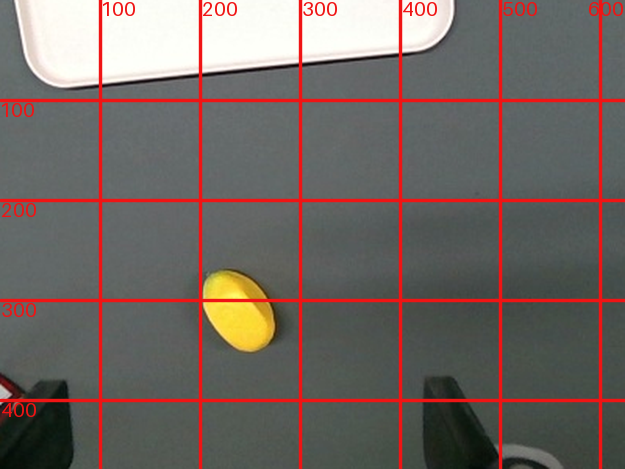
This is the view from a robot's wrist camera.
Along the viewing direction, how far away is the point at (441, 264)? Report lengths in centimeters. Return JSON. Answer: {"value_cm": 58.6}
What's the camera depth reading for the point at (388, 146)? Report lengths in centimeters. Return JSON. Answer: {"value_cm": 55.2}
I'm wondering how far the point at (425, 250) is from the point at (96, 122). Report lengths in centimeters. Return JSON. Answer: {"value_cm": 33.1}
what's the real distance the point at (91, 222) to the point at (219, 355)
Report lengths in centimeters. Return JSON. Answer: {"value_cm": 18.3}
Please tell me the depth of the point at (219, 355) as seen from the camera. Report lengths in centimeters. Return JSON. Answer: {"value_cm": 61.8}
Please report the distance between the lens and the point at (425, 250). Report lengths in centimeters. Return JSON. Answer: {"value_cm": 58.2}
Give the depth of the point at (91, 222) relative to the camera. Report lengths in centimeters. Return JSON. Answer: {"value_cm": 57.7}
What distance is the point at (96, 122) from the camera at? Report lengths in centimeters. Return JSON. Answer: {"value_cm": 54.8}
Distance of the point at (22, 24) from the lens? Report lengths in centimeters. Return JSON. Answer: {"value_cm": 51.3}
